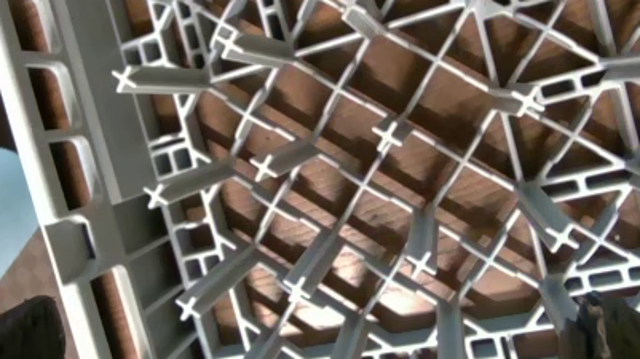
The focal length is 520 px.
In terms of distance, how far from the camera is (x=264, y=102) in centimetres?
30.5

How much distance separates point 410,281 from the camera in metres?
0.302

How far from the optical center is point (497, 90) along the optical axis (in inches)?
10.45

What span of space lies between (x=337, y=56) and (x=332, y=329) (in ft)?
0.542

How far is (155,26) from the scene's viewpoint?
0.990 ft

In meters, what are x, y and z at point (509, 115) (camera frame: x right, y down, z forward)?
(0.098, -0.033, 0.267)

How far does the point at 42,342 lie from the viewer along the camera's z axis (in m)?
0.089

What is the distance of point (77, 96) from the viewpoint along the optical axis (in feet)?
0.877

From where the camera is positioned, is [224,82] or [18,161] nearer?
[224,82]

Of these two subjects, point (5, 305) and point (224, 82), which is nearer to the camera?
point (224, 82)

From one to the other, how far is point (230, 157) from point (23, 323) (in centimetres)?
23.0

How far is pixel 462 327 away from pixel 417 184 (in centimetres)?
8.2

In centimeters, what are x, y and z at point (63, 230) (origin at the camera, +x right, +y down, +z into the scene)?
(-12.4, 2.4, 24.7)

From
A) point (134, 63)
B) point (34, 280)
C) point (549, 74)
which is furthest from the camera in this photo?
point (34, 280)

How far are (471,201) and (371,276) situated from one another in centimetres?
7.5

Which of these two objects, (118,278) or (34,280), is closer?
(118,278)

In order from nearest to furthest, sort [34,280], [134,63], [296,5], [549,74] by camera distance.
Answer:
1. [549,74]
2. [296,5]
3. [134,63]
4. [34,280]

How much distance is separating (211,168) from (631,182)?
218 millimetres

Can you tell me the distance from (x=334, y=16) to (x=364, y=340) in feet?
0.594

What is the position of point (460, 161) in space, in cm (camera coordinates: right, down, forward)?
(7.4, -1.0, 27.7)

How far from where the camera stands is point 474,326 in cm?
29.4

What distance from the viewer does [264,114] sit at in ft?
1.005

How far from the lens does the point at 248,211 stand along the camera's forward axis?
1.059ft
